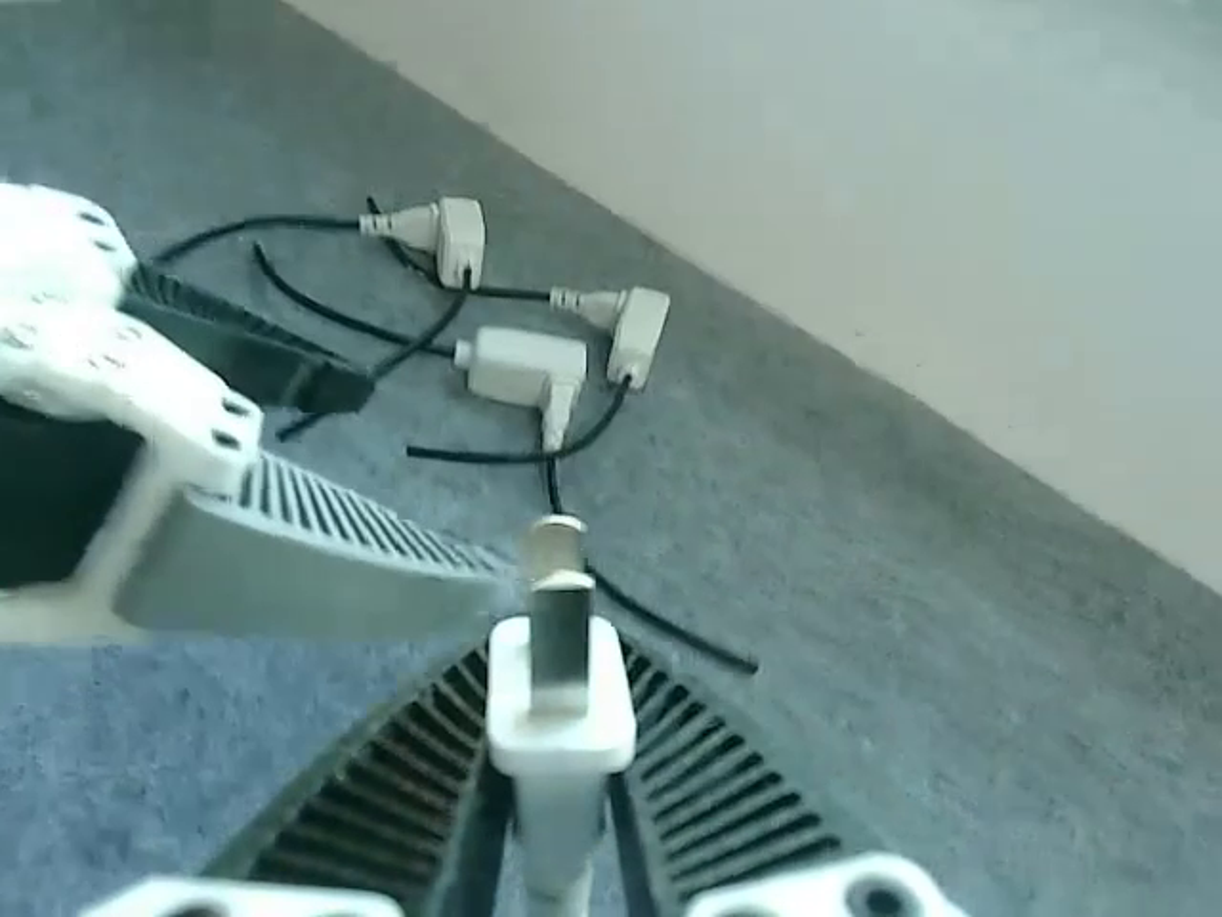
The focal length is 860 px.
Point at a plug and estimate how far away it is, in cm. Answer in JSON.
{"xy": [634, 314], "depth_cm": 41.0}
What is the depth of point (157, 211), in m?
0.400
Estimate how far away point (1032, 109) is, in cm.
38.6
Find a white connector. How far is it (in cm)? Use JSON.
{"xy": [516, 367], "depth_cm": 36.7}
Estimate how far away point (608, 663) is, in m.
0.108
